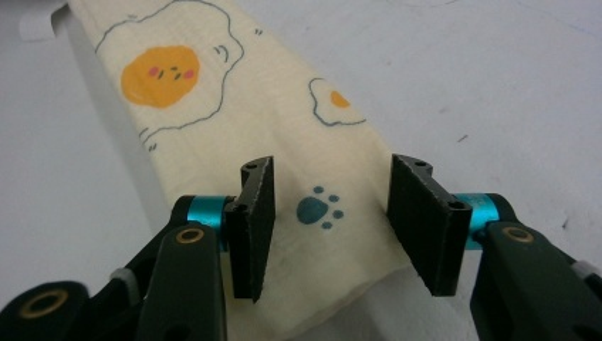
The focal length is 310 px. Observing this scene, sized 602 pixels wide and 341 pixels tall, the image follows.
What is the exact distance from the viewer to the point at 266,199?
3.43 inches

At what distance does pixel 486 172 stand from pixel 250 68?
11.3 centimetres

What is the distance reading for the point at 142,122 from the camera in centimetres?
14.8

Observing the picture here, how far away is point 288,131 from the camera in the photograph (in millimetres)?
118

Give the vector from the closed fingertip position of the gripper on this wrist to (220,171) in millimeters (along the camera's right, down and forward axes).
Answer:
(-38, -8, 2)

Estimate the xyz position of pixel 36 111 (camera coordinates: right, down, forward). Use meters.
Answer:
(-0.147, -0.033, 0.171)

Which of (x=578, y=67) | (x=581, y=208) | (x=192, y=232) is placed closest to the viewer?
(x=192, y=232)

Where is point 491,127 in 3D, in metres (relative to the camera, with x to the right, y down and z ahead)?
(0.073, -0.017, 0.117)

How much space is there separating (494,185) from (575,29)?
8.5cm

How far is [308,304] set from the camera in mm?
91

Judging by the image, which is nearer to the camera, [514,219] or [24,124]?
[514,219]

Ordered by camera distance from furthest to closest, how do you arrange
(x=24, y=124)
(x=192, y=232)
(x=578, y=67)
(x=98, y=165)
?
(x=24, y=124) > (x=98, y=165) > (x=578, y=67) > (x=192, y=232)

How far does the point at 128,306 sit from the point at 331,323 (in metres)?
0.060

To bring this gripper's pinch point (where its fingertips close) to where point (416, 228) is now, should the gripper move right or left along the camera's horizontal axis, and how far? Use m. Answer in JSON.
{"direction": "right", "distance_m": 0.021}

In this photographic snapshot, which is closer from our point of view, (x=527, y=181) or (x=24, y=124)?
(x=527, y=181)

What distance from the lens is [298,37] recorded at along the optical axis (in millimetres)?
157

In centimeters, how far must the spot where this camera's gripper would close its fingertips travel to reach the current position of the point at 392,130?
3.9

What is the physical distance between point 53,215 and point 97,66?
9.3cm

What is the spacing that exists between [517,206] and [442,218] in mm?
54

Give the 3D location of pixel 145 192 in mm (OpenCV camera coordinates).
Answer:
(-66, 9, 131)

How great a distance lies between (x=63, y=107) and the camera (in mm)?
168

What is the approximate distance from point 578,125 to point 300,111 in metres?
0.104

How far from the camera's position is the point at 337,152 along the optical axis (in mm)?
106

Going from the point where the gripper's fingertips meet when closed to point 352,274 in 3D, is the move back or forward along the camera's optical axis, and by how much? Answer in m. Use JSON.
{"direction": "back", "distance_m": 0.022}

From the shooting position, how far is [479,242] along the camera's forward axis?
73 millimetres

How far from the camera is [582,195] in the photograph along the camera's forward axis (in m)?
0.100

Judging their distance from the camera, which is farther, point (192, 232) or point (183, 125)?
point (183, 125)
